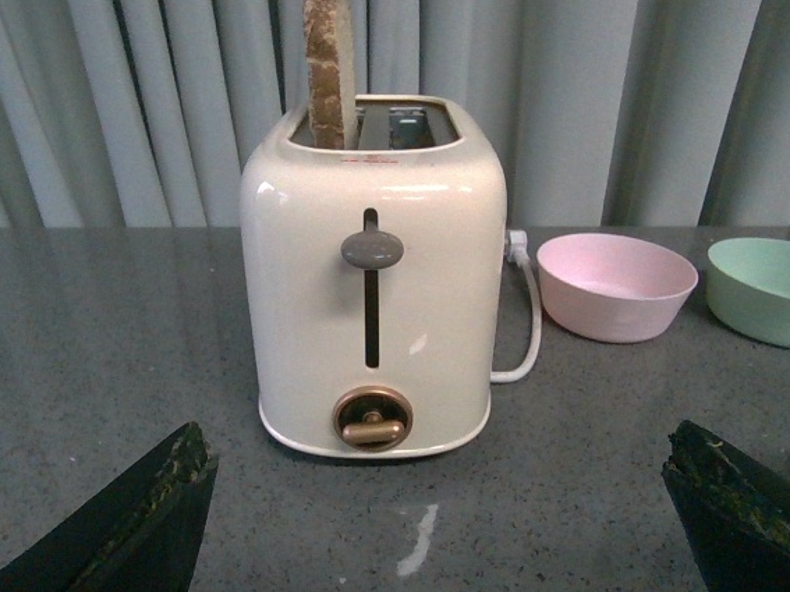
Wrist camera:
Sharing only one half of the picture, left or right, which half would mostly leave out the green bowl at x=785, y=298?

Left

To keep a napkin apart from the green bowl at x=785, y=298, which side of the photo, left or right, should it be placed on?

Left

